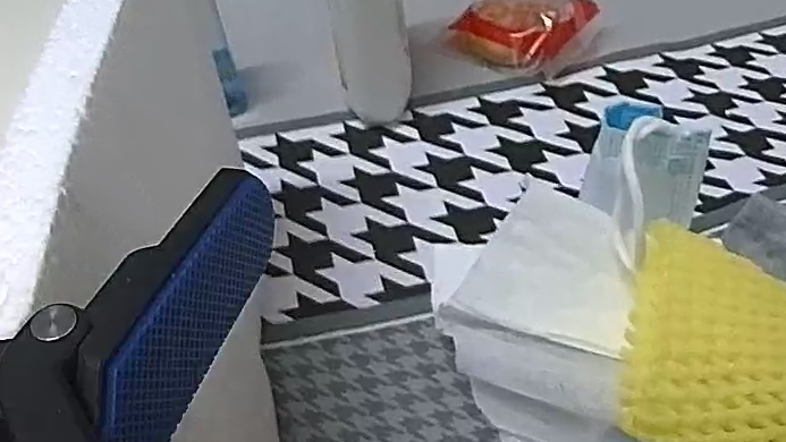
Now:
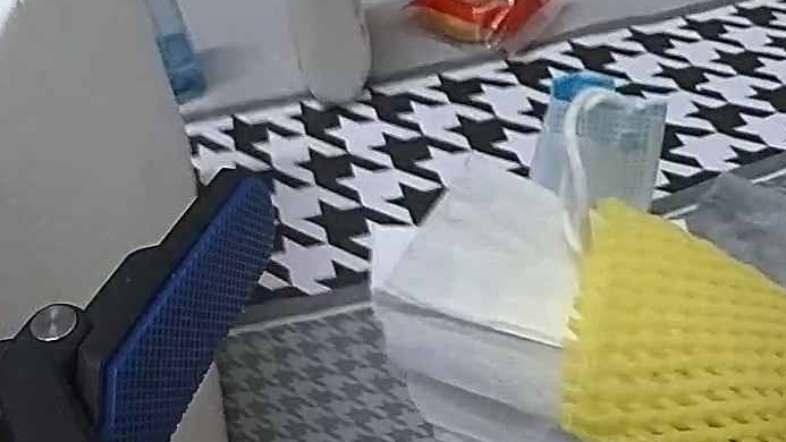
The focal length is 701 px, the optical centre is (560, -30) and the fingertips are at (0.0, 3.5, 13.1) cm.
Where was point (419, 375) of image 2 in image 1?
[484, 384]
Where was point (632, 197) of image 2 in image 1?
[679, 218]
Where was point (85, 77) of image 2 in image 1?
[163, 105]
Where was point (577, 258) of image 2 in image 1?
[630, 275]
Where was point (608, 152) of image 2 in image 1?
[657, 176]
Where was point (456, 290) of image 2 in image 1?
[516, 304]
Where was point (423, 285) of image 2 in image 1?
[486, 299]
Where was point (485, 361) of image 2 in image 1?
[545, 369]
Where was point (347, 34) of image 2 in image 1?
[392, 57]
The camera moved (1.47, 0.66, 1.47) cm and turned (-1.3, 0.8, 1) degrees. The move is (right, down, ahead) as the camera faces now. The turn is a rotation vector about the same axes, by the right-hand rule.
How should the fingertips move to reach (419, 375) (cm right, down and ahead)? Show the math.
Match in image 1: (484, 384)
Lens distortion: too large to triangulate
Depth ≈ 15.1 cm
Right of the camera ≈ -3.5 cm
Down from the camera ≈ 10.1 cm
Offset = (right, down, depth) − fingertips = (-3.5, 10.1, 15.1) − (0.0, 3.5, 13.1) = (-3.5, 6.6, 2.0) cm
Would closing now pinch that exact spot? no
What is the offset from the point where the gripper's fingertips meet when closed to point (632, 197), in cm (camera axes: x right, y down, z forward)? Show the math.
Match in image 1: (679, 218)
Lens distortion: too large to triangulate
Depth ≈ 21.7 cm
Right of the camera ≈ 2.3 cm
Down from the camera ≈ 7.4 cm
Offset = (right, down, depth) − fingertips = (2.3, 7.4, 21.7) − (0.0, 3.5, 13.1) = (2.3, 3.9, 8.6) cm
Would closing now pinch that exact spot? no
